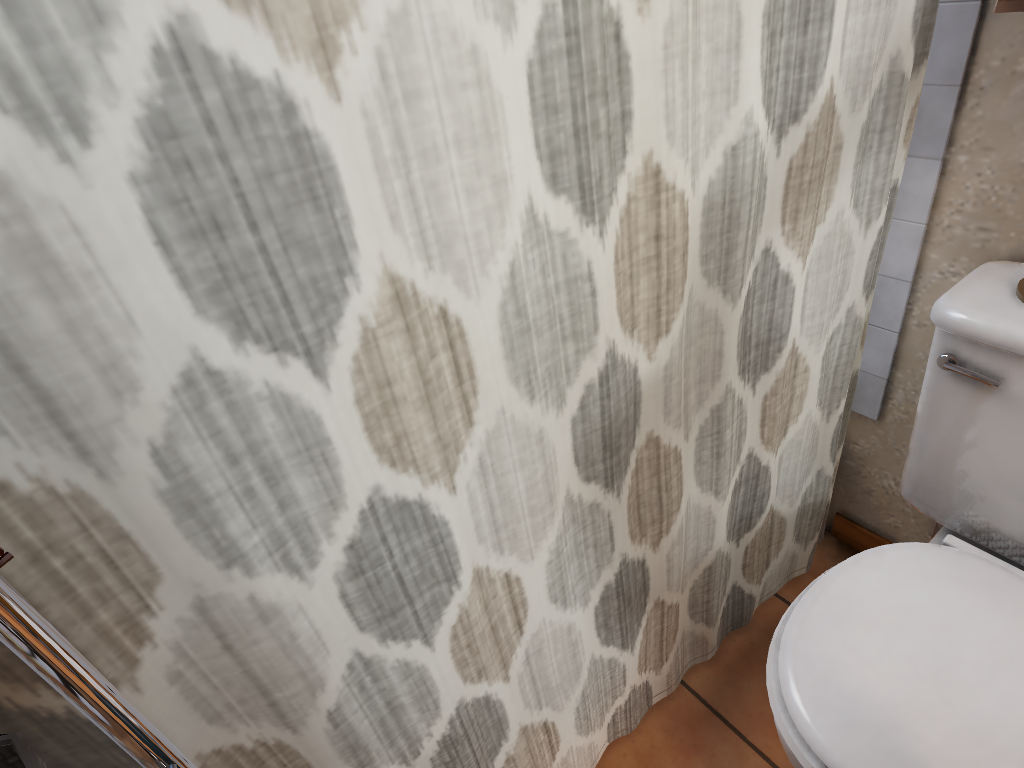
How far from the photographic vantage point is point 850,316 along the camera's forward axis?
1025 mm

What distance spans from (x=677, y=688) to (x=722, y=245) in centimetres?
96.8

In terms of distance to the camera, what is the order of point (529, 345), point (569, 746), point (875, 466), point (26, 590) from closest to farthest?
point (26, 590) < point (529, 345) < point (569, 746) < point (875, 466)

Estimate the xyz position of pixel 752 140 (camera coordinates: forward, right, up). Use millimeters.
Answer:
(689, 274, 277)

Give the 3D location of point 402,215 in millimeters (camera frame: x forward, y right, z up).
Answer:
(477, -86, 132)

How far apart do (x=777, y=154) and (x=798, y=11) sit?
0.151 metres

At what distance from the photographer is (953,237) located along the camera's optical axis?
3.305 feet

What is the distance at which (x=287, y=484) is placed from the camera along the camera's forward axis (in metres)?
0.500

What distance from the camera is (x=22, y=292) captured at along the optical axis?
34.3 centimetres

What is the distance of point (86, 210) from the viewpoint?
1.148 feet

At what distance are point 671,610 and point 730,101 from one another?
83.4 cm

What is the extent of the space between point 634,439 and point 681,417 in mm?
90

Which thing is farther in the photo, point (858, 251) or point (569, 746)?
point (569, 746)

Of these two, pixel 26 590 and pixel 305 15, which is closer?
pixel 305 15

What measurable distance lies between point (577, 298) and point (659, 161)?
16.2cm

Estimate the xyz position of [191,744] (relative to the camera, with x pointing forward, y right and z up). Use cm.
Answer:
(55.3, -29.2, -32.9)

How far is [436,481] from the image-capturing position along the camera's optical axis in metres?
0.593

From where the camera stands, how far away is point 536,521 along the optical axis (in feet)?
2.385

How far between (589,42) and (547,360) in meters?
0.293

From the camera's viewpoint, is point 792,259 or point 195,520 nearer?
point 195,520

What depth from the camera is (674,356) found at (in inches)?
30.59

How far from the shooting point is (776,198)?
784mm

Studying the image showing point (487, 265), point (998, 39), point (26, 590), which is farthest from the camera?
point (998, 39)
